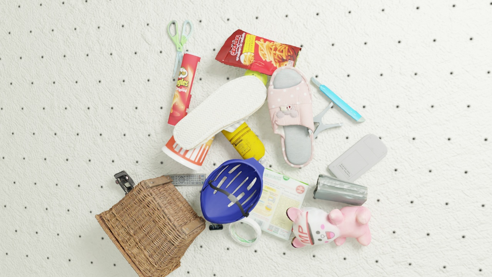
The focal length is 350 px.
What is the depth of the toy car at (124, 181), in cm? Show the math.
Edges: (115, 173), (130, 191)
True size: about 6.9 cm
Size in the image = sqrt((130 - 115)^2 + (191 - 173)^2) = 23 px
Distance from the camera = focal length * true size / size in the image = 350 * 6.9 / 23 = 105.0 cm
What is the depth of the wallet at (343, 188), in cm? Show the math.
Edges: (316, 186), (367, 198)
True size: about 13.5 cm
Size in the image = sqrt((367 - 316)^2 + (198 - 186)^2) = 52 px
Distance from the camera = focal length * true size / size in the image = 350 * 13.5 / 52 = 90.9 cm
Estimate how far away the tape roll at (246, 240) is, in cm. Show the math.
Edges: (228, 231), (261, 231)
True size: about 9.3 cm
Size in the image = 261 - 228 = 33 px
Distance from the camera = focal length * true size / size in the image = 350 * 9.3 / 33 = 98.6 cm
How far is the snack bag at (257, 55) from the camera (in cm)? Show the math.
Edges: (224, 44), (295, 66)
True size: about 20.0 cm
Size in the image = sqrt((295 - 224)^2 + (66 - 44)^2) = 74 px
Distance from the camera = focal length * true size / size in the image = 350 * 20.0 / 74 = 94.6 cm
